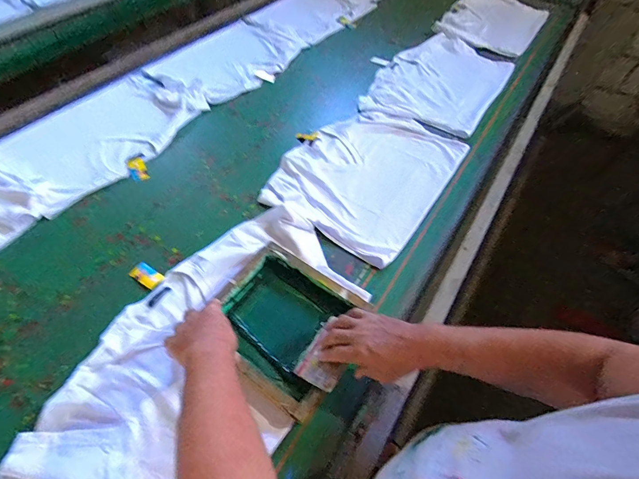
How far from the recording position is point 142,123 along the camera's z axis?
98.5cm

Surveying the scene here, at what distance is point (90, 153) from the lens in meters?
0.907

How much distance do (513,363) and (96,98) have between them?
1297 mm

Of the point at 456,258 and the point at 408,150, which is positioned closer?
the point at 456,258

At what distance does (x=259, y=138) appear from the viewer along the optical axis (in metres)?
0.986

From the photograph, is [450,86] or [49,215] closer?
[49,215]

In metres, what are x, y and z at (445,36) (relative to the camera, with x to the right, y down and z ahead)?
(0.504, -0.814, 1.368)

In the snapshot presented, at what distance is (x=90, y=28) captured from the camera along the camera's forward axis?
1.428 meters

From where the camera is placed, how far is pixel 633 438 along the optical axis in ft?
0.835

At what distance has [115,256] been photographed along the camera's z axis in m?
0.727

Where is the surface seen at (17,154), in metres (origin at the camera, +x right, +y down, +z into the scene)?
(-0.810, -0.227, 0.887)

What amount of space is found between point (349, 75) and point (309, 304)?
0.892m

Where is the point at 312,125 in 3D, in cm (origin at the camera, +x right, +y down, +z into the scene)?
(-2.1, -34.8, 103.0)

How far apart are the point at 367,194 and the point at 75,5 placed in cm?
148.1

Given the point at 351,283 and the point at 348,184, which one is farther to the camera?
the point at 348,184

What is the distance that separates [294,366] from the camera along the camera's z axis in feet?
1.983

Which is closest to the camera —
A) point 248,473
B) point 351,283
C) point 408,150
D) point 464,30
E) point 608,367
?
point 248,473

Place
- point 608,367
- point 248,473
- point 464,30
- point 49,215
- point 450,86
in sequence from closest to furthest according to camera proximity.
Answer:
point 248,473
point 608,367
point 49,215
point 450,86
point 464,30

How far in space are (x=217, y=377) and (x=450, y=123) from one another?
98.5cm

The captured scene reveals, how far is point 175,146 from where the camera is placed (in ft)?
3.111

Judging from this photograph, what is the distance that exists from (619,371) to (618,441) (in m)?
0.170

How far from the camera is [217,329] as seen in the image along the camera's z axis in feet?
1.577

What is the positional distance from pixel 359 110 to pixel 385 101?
0.303 feet
